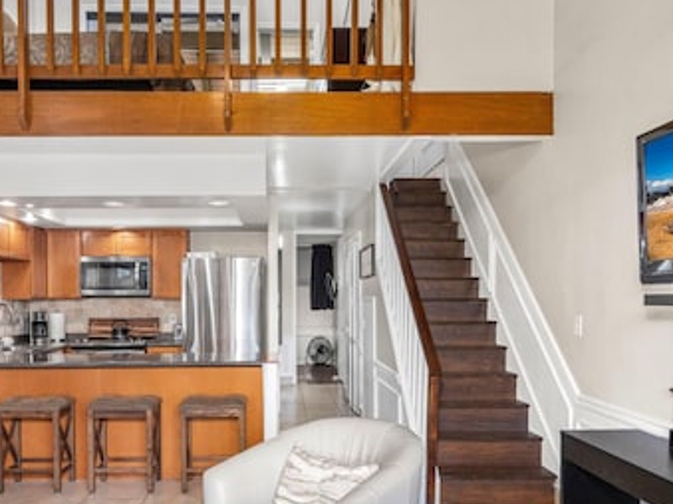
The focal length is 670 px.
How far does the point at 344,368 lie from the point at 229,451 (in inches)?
178

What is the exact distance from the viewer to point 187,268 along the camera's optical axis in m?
6.35

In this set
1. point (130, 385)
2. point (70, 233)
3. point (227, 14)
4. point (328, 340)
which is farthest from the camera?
point (328, 340)

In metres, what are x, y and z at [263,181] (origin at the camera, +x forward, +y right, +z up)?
(4.82, -0.54, 0.50)

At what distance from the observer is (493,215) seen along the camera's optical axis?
545 cm

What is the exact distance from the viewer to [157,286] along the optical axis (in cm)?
706

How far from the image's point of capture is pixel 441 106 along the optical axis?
4340mm

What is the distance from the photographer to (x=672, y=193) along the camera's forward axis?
311 centimetres

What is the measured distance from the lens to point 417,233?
251 inches

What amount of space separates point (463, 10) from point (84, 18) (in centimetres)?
525

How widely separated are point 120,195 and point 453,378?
2.73m

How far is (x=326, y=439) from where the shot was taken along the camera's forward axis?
2.90 meters

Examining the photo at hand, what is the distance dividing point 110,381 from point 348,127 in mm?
2454

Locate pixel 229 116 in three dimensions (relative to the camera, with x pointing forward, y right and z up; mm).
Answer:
(4081, -661, 815)

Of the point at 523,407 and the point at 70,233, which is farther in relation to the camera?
the point at 70,233

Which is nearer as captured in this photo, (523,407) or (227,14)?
(227,14)

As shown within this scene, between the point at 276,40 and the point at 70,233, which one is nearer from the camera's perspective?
the point at 276,40

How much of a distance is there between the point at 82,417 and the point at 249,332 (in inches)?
81.0

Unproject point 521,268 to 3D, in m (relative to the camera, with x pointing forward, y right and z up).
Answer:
(4.94, 1.27, -0.14)

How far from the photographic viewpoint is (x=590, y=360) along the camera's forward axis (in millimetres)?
3948

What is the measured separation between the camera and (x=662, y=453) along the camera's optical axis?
2.90 m

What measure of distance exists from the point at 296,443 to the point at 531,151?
2826mm

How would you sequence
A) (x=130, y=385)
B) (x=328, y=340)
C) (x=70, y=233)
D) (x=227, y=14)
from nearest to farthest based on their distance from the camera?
(x=227, y=14)
(x=130, y=385)
(x=70, y=233)
(x=328, y=340)
